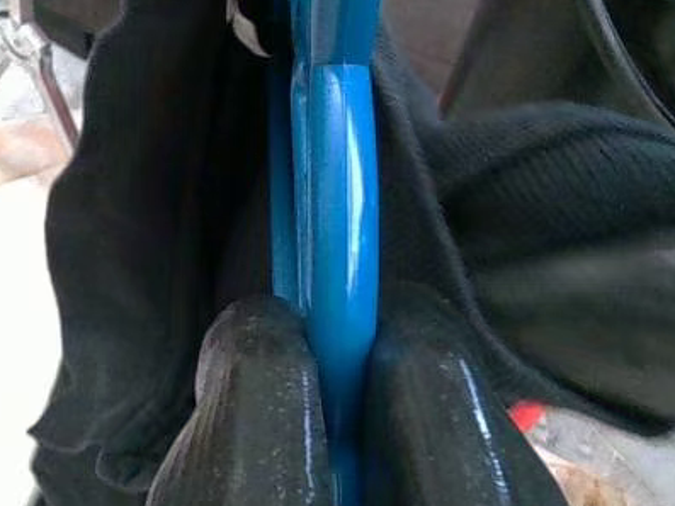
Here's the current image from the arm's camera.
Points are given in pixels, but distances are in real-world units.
1. What's the length of the vector from point (383, 350) to point (652, 201)?
Taking depth into account, point (383, 350) and point (652, 201) are 50 millimeters apart.
2. Please determine whether point (383, 350) is closer to the camera than point (485, 199). Write 1 for yes and 0 for no.
1
3. What distance is point (97, 209) from the camera at?
Point (97, 209) lies at roughly 175 millimeters from the camera.
4. quick q: point (652, 201) farther from cam than point (181, 163)? Write 1 for yes and 0 for no.
0
